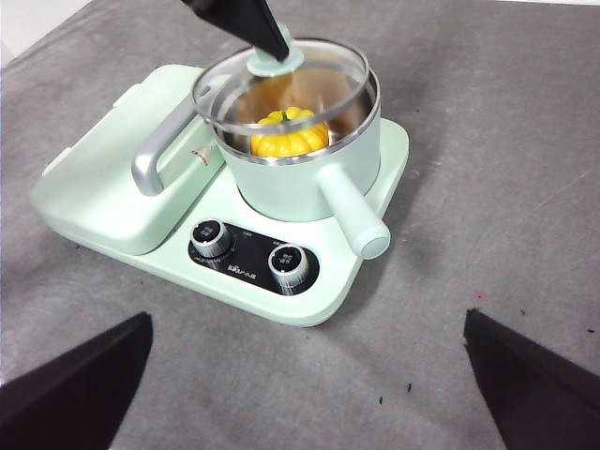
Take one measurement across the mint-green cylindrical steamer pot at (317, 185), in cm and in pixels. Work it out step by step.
True size ≈ 14.2 cm
Opposite edges: (223, 156), (379, 146)
Size in pixels = √((379 − 223)² + (156 − 146)²) = 156 px
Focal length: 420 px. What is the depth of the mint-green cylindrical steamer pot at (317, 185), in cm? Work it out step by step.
Depth = focal length × true size / size in pixels = 420 × 14.2 / 156 = 38.2 cm
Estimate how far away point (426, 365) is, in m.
0.364
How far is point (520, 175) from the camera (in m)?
0.467
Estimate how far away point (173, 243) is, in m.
0.414
